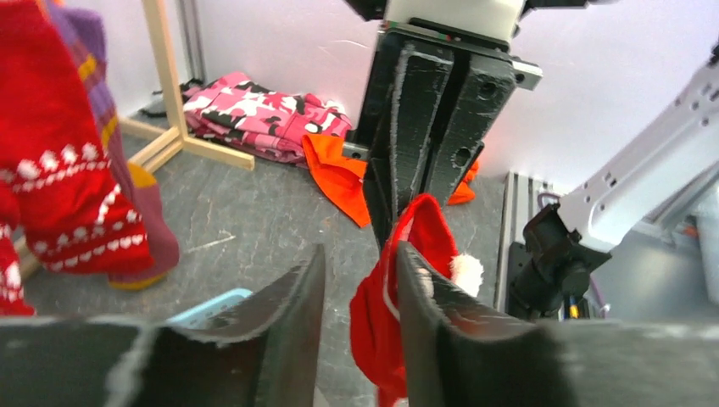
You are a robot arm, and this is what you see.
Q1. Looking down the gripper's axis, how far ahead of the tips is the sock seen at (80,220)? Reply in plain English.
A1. Approx. 9.0 cm.

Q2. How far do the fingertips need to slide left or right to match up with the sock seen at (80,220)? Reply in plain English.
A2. 21.7 cm left to line up with the sock seen at (80,220).

